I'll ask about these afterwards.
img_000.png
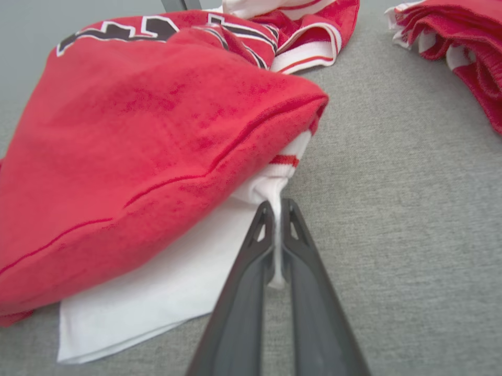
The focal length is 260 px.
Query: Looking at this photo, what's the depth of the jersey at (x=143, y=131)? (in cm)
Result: 11.3 cm.
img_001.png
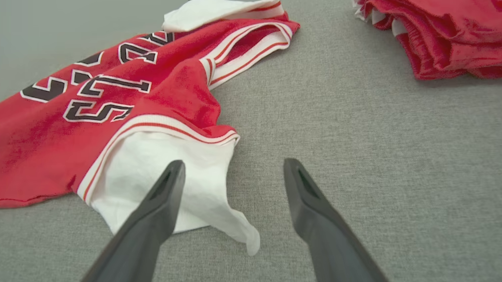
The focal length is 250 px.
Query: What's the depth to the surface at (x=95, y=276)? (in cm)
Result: 5.6 cm.
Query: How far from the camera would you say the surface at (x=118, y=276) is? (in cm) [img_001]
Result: 5.8 cm.
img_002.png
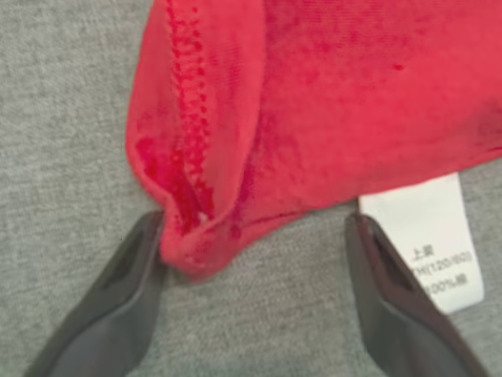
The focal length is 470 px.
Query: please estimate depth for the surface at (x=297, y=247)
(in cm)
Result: 10.7 cm.
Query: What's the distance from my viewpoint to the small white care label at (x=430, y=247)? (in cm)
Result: 11.1 cm.
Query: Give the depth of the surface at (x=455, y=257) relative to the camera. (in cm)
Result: 11.2 cm.
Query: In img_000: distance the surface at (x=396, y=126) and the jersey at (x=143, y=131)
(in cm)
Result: 14.5 cm.
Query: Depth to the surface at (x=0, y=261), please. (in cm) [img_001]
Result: 17.5 cm.
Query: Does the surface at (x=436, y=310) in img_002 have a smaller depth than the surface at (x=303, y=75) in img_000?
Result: Yes.
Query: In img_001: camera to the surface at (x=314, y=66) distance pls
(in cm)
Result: 24.7 cm.
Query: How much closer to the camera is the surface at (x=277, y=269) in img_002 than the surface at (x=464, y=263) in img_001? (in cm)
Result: 3.4 cm.
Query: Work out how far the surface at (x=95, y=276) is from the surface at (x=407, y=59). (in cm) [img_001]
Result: 27.6 cm.
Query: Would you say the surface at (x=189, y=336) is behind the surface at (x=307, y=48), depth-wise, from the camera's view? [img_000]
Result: No.
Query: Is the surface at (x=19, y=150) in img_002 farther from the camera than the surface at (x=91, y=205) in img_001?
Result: No.
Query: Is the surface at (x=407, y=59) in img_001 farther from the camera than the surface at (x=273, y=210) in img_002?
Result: Yes.
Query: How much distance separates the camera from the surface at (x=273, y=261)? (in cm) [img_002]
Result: 10.5 cm.
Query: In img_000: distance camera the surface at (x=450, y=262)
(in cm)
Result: 10.8 cm.
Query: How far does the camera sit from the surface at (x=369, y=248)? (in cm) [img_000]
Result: 11.8 cm.
